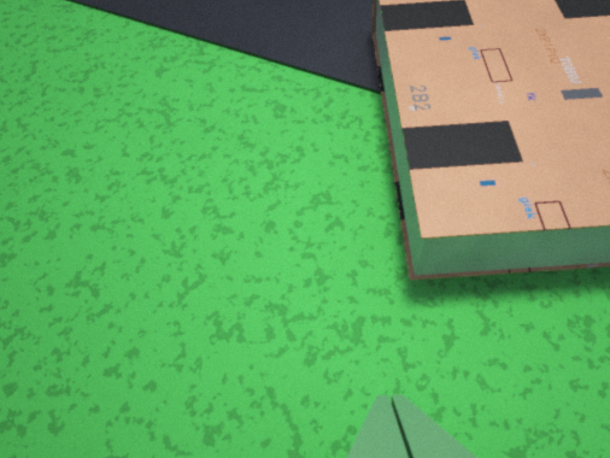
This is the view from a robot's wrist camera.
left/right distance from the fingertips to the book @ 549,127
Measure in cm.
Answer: Should be 6.2 centimetres right.
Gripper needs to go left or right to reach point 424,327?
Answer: It's right for point 424,327.
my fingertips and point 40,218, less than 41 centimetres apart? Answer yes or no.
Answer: yes
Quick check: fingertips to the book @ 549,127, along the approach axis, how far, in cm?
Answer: 3.7 centimetres in the pointing direction.
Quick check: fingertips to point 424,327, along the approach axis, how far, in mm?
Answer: 29 millimetres along the approach axis.
